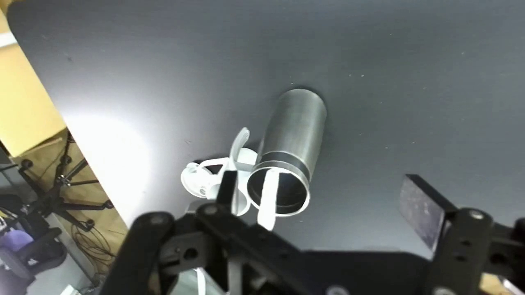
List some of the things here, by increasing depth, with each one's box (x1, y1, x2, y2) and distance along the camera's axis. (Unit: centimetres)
- white stick: [257, 168, 279, 231], 32.9 cm
- stainless steel cup: [247, 89, 326, 216], 41.5 cm
- white plastic lid: [181, 127, 257, 216], 72.6 cm
- cardboard box: [0, 14, 66, 157], 137.9 cm
- black office chair: [18, 134, 114, 231], 209.0 cm

